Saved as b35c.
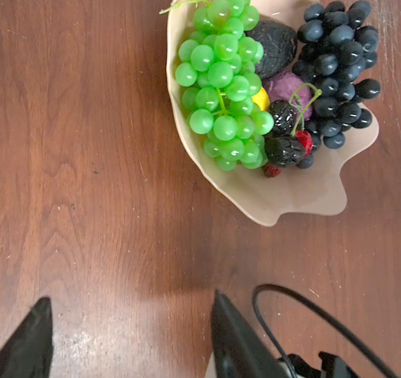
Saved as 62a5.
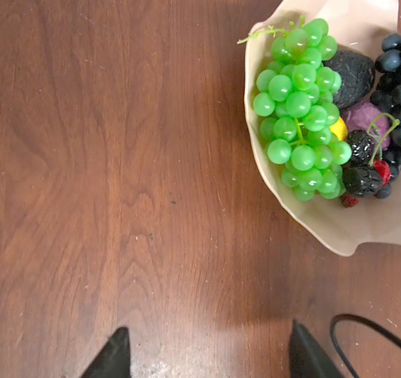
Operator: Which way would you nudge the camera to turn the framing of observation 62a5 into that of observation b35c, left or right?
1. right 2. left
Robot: 1
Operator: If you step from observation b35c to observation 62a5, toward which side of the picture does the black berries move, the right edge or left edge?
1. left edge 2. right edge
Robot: 2
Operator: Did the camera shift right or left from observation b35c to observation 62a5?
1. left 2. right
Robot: 1
